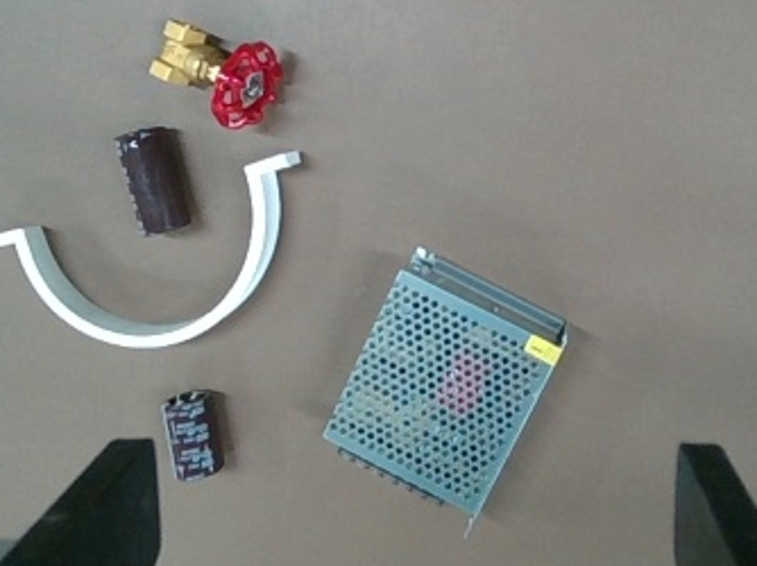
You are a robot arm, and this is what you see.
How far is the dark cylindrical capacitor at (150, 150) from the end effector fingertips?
39.3 centimeters
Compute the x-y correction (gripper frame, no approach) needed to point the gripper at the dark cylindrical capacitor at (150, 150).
left by 17.7 centimeters, up by 3.7 centimeters
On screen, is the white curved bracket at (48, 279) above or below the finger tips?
above
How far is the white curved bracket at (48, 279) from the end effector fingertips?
44.1 centimeters
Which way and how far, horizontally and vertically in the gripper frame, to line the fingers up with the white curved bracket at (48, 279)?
left by 24.7 centimeters, down by 4.3 centimeters
